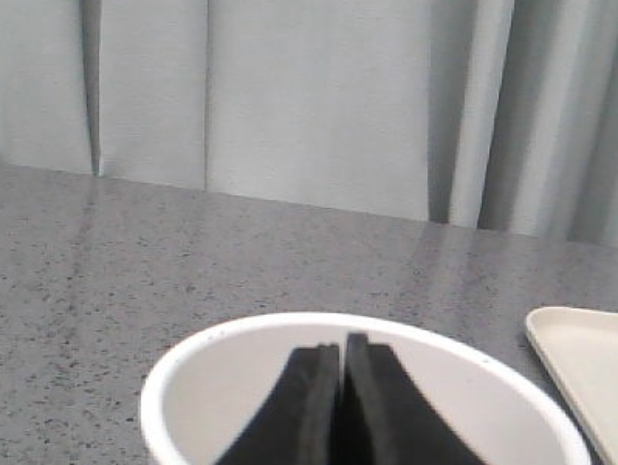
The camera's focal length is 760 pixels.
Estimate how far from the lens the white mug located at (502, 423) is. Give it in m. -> about 0.187 m
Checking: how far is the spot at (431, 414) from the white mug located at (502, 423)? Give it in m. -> about 0.101 m
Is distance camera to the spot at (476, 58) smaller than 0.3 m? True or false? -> false
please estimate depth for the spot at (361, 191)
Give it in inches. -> about 25.1 in
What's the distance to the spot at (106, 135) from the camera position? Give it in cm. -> about 62.2 cm
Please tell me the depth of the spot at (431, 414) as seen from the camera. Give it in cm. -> about 9.5 cm
